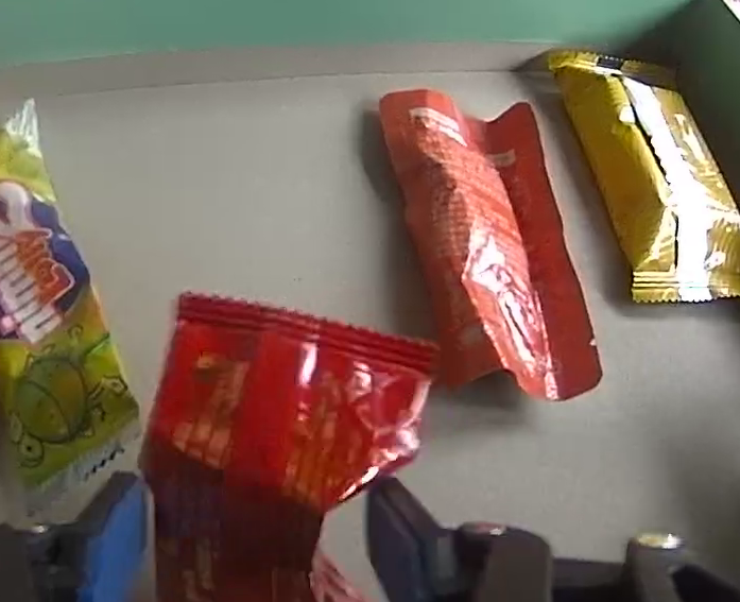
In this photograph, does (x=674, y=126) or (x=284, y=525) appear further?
(x=674, y=126)

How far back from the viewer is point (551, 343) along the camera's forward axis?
9.44 inches

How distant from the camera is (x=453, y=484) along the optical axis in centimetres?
21.9

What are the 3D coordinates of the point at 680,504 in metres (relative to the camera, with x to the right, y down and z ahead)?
(0.102, 0.064, 0.235)

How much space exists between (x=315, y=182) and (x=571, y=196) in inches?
3.87

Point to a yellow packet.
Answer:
(658, 184)

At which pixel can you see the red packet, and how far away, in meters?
(287,407), 0.148 meters

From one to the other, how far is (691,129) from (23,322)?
0.260 metres

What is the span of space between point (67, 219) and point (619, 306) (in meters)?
0.187

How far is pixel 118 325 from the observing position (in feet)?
0.709

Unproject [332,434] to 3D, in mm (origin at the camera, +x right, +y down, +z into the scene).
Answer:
(-7, 25, 147)

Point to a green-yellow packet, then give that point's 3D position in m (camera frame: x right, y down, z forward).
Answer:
(42,311), at (-0.085, 0.003, 0.193)

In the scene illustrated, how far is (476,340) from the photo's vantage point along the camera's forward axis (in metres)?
0.224

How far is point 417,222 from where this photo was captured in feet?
0.831

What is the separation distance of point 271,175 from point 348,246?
36 millimetres

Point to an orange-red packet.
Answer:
(488, 247)

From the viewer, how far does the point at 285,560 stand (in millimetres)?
138

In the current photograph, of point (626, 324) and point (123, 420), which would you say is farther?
point (626, 324)

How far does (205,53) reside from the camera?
264 millimetres

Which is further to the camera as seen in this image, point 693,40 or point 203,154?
point 693,40

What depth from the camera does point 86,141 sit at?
0.245 meters
